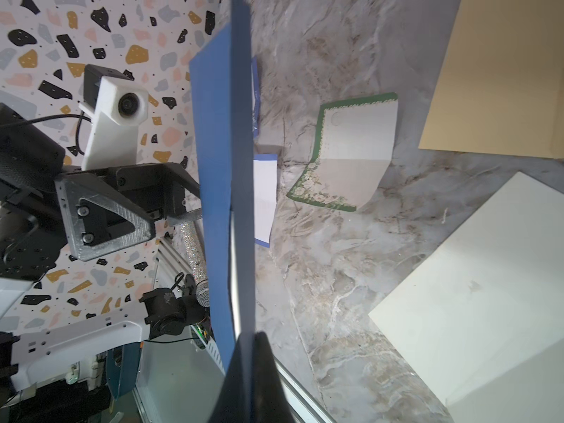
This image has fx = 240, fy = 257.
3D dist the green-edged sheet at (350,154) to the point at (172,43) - 60.3 cm
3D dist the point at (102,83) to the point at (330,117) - 31.5 cm
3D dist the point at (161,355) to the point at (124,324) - 39.3 cm
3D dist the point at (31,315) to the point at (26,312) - 1.4 cm
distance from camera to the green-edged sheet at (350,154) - 37.1 cm
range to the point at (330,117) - 39.4 cm
